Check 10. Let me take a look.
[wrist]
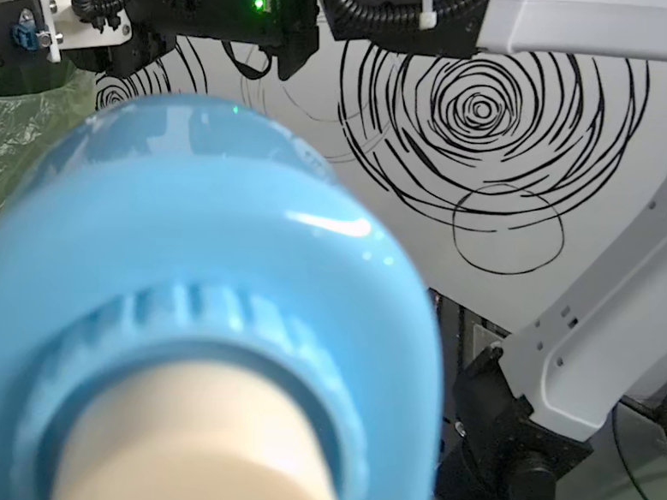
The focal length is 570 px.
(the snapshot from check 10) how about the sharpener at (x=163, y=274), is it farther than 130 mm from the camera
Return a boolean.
false
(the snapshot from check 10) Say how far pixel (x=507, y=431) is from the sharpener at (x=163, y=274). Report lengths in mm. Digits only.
485
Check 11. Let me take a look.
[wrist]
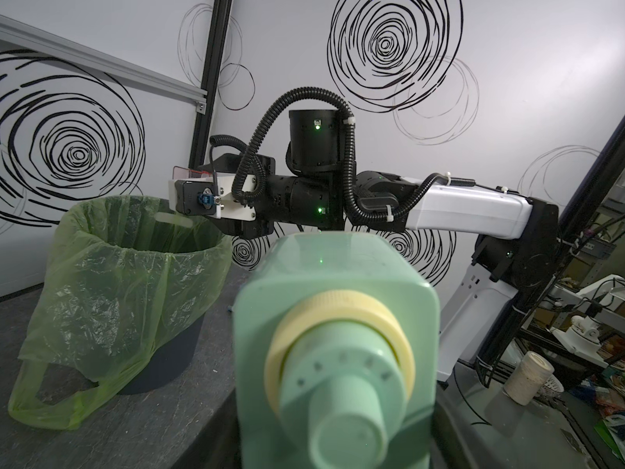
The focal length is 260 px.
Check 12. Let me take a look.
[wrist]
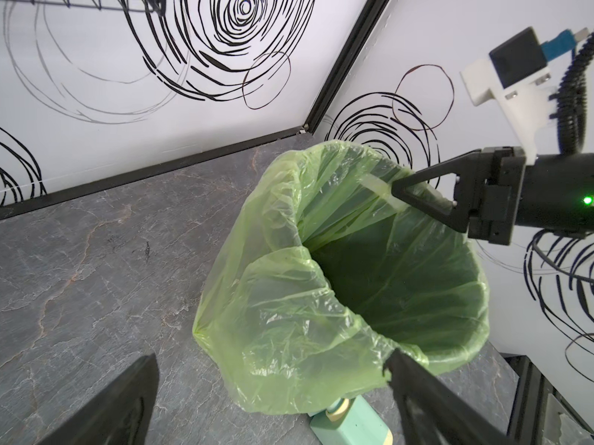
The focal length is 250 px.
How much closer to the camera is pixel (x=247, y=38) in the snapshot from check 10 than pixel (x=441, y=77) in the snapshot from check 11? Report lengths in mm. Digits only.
317
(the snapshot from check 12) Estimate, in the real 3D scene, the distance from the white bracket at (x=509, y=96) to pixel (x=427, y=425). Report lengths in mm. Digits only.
235
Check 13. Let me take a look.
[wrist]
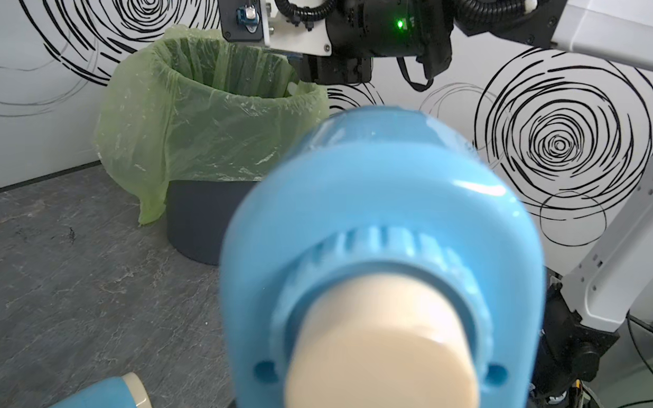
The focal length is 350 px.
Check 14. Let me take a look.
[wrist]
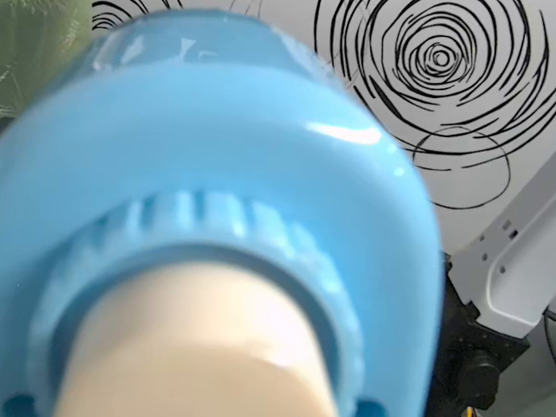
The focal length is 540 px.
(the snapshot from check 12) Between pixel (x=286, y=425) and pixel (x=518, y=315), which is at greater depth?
pixel (x=518, y=315)
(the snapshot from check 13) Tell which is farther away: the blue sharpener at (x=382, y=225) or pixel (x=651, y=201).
pixel (x=651, y=201)
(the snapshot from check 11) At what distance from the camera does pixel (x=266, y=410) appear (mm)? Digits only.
68
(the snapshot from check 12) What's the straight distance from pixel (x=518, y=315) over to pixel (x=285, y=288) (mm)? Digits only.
655
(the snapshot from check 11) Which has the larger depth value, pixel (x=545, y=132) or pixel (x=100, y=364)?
pixel (x=545, y=132)
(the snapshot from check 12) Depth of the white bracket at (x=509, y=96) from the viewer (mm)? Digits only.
212
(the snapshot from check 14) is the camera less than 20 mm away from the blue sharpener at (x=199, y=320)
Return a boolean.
false
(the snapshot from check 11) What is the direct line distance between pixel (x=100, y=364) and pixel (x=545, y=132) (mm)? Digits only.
900
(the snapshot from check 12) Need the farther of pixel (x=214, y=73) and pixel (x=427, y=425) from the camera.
pixel (x=214, y=73)
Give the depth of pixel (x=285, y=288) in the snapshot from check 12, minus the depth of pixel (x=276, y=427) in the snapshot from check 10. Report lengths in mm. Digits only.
95
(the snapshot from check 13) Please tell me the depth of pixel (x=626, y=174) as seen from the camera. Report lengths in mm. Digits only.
574
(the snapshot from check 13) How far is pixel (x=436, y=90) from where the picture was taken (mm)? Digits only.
715
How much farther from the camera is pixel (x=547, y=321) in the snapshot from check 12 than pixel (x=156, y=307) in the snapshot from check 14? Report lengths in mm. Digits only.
494
